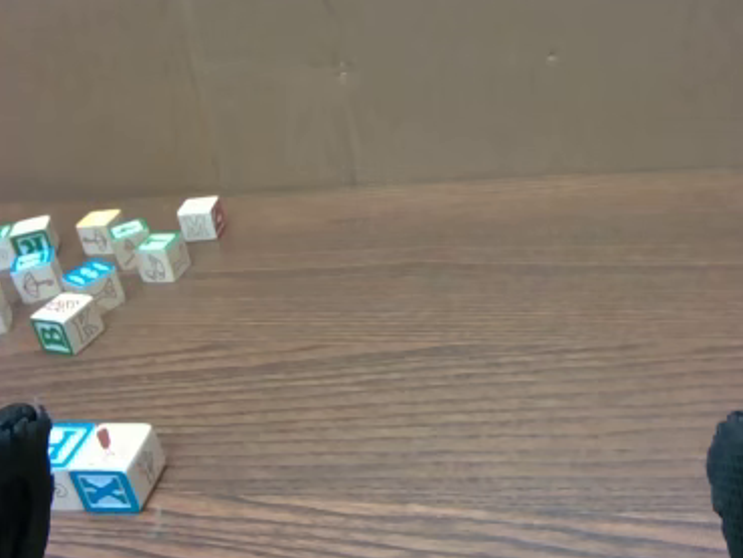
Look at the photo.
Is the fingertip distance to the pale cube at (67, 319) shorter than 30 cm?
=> no
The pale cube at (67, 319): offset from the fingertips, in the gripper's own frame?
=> left: 22.7 cm, down: 18.3 cm, forward: 29.5 cm
